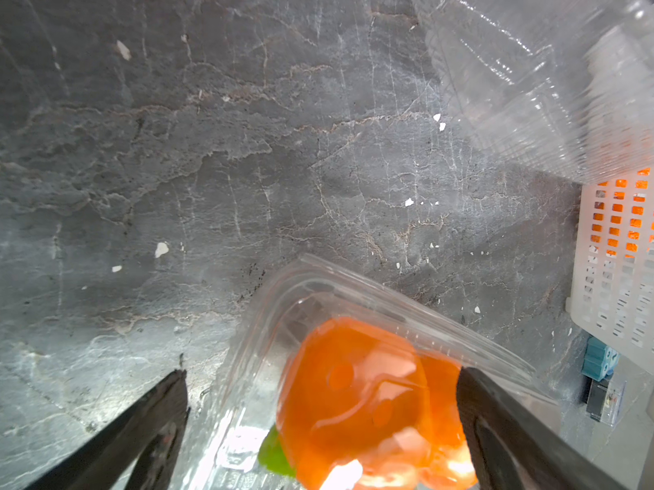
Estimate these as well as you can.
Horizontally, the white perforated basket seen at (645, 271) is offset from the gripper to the right.
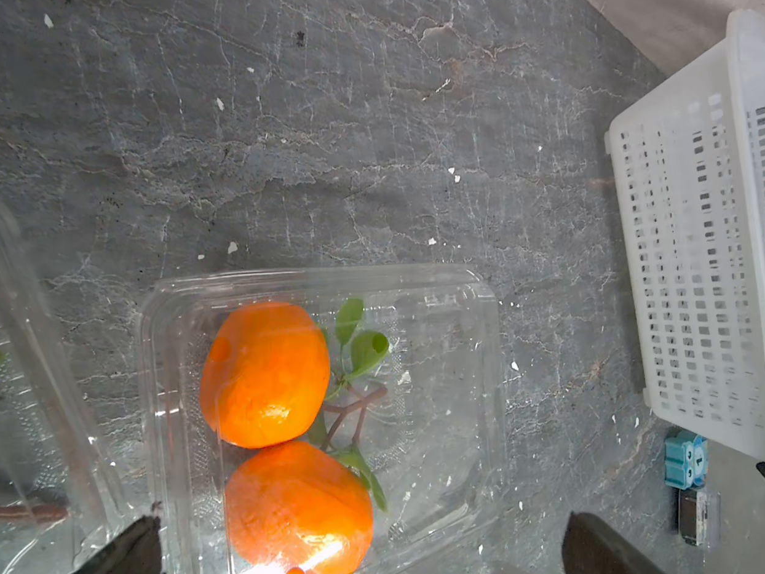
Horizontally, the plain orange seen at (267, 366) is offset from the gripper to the left.
